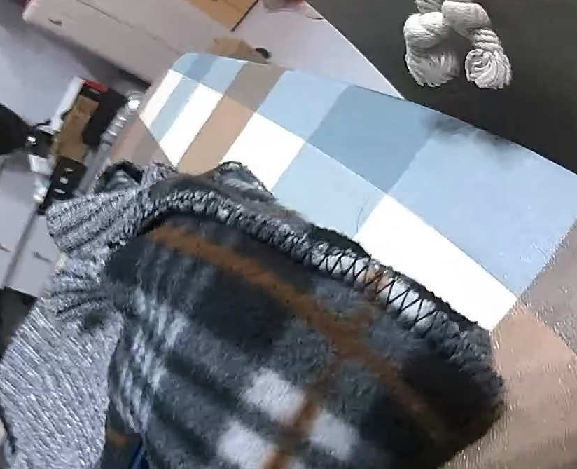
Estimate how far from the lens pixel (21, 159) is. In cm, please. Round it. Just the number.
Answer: 133
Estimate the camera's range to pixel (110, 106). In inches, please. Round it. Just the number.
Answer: 43
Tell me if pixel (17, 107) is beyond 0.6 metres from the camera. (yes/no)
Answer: Yes
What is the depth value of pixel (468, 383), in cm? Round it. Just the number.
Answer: 10
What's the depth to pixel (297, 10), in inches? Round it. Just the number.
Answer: 53
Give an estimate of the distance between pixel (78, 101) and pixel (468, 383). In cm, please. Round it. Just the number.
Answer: 134
